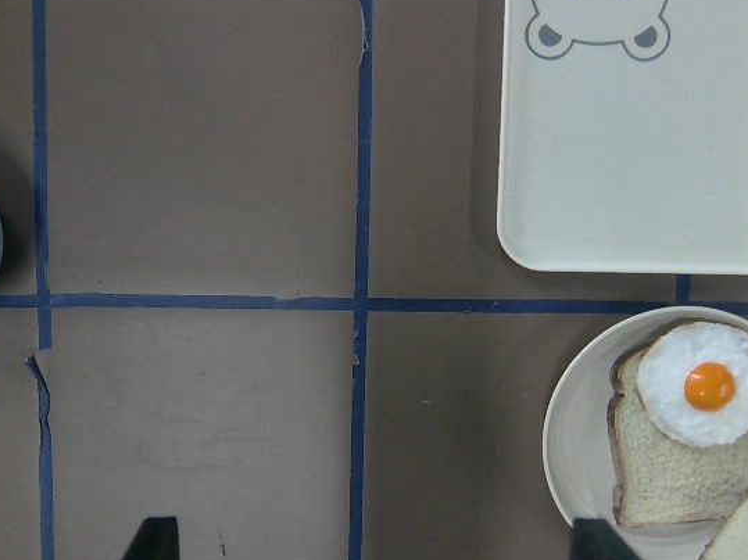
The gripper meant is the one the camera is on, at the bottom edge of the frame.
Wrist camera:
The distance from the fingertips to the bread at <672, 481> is 40.1 cm.
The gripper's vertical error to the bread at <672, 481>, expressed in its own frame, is 10.8 cm down.
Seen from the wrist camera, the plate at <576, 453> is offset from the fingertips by 17.8 cm to the right.
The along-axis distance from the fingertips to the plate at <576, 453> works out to 31.7 cm.
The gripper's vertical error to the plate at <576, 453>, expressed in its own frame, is 9.2 cm down.
